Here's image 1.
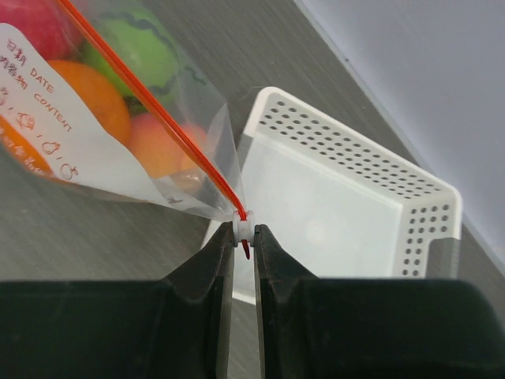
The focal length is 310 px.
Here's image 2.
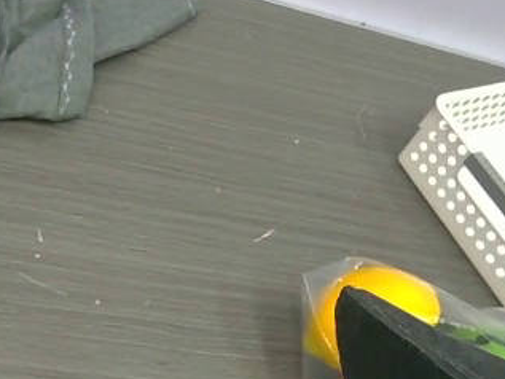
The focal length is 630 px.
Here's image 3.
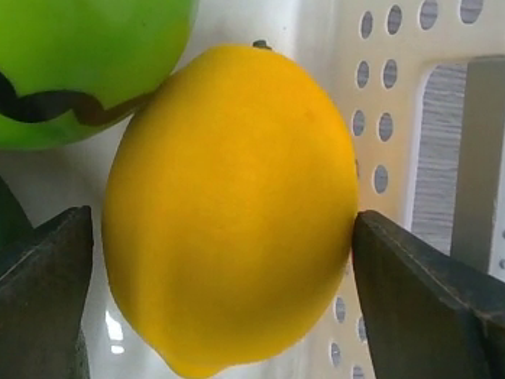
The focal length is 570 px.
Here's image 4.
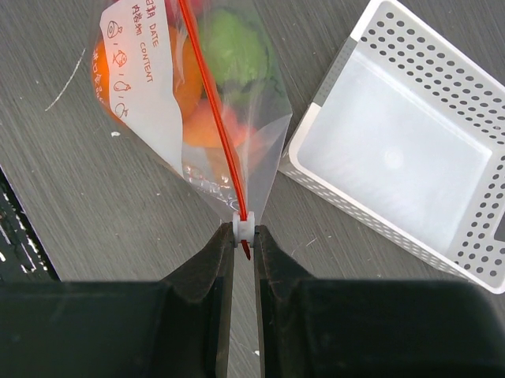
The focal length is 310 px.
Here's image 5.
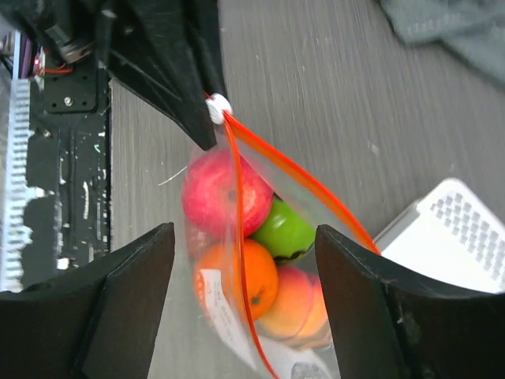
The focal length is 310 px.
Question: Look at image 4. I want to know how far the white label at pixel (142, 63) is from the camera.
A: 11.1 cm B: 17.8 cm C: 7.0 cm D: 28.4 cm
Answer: B

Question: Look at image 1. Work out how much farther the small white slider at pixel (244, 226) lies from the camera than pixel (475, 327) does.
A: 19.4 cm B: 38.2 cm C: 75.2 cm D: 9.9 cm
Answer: D

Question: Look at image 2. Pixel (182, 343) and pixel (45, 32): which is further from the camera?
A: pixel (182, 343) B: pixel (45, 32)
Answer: B

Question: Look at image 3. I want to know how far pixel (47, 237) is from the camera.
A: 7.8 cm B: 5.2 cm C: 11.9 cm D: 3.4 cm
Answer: C

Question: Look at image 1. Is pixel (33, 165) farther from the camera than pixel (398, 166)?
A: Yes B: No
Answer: B

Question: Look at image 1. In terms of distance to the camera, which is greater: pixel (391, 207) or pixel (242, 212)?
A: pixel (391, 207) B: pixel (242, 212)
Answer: A

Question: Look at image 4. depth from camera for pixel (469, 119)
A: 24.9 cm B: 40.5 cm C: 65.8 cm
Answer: B

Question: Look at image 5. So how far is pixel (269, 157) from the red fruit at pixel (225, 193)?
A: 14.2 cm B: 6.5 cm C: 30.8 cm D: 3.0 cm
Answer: B

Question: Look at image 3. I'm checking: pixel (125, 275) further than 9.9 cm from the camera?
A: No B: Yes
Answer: B

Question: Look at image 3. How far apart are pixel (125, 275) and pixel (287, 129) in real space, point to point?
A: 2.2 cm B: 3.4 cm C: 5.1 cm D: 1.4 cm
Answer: C

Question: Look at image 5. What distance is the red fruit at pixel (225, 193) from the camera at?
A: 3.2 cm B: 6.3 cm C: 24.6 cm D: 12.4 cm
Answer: C

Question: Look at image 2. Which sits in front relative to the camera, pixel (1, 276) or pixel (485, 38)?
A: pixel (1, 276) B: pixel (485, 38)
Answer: A

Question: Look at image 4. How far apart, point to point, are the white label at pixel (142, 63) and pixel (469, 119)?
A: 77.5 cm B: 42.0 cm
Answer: B

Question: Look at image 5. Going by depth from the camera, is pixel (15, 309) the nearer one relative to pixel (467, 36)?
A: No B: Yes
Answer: B

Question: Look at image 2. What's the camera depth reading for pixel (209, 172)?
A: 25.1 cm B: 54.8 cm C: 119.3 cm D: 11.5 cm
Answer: B

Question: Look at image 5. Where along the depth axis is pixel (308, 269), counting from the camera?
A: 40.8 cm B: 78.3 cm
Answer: A

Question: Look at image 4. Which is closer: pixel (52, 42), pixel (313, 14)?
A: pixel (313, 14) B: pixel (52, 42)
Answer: B

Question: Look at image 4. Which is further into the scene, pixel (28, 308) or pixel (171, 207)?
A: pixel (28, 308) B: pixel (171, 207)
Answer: B

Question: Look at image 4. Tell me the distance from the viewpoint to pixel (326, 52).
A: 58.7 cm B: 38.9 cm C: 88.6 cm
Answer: B

